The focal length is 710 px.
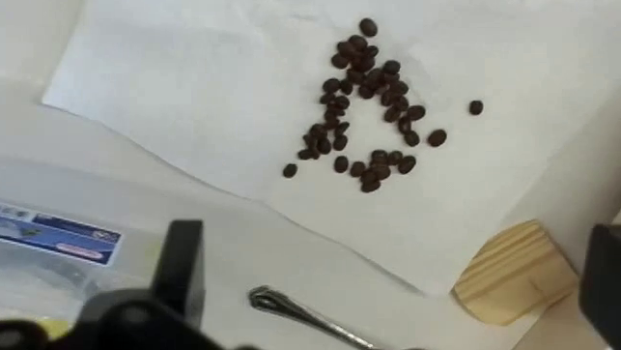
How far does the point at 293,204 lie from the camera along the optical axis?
0.43 m

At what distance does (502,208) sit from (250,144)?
15.9 centimetres

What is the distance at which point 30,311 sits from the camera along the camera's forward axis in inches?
17.59

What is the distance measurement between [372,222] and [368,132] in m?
0.06

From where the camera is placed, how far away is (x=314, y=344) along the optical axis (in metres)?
0.49

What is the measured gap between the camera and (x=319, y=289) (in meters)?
0.47

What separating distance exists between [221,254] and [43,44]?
0.553 ft

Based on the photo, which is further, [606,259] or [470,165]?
[470,165]

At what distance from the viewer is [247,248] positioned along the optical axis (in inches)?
17.76

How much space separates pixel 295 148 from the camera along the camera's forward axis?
415 millimetres

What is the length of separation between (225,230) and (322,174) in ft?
0.24

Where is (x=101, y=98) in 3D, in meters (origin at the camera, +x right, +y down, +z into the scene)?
(-0.119, -0.044, 0.395)

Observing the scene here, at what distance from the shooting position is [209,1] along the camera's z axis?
0.37m

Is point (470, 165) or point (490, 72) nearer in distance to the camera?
point (490, 72)

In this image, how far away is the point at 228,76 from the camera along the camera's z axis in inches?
15.38

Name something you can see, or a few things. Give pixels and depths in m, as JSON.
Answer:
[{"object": "blue label", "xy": [39, 229], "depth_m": 0.410}]

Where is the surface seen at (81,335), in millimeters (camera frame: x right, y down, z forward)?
(-38, 27, 115)

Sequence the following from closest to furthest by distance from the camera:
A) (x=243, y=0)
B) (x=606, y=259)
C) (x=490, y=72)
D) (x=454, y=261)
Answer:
(x=606, y=259) < (x=243, y=0) < (x=490, y=72) < (x=454, y=261)
